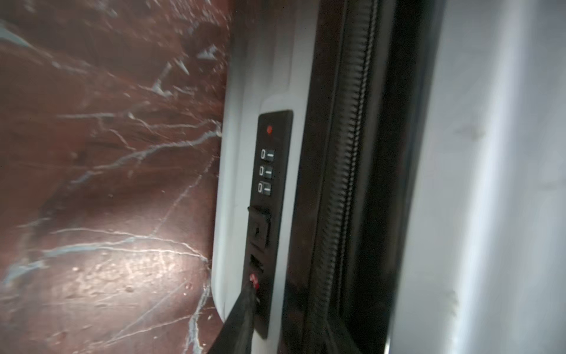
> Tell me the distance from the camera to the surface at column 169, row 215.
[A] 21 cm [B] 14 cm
[B] 14 cm
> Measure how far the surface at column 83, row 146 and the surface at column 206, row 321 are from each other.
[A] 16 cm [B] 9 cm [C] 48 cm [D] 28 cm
[A] 16 cm
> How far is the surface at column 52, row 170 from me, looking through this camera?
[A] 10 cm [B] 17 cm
[A] 10 cm
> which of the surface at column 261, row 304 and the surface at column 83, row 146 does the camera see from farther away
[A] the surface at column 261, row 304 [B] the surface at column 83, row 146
[B] the surface at column 83, row 146
